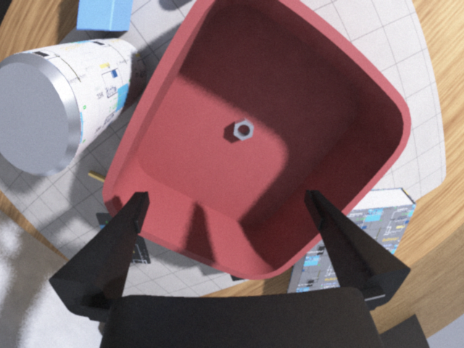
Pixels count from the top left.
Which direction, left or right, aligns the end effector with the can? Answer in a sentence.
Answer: In this image, the can sits on the gripper's left.
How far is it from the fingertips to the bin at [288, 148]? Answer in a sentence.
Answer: From the end effector fingertips to the bin it is 0.100 m.
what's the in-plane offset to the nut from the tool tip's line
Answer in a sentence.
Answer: The in-plane displacement between the gripper axis and the nut amounts to 0.020 m to the right and 0.013 m up.
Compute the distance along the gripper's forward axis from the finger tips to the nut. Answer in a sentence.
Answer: To be level with the nut, the gripper must still advance 0.075 m.
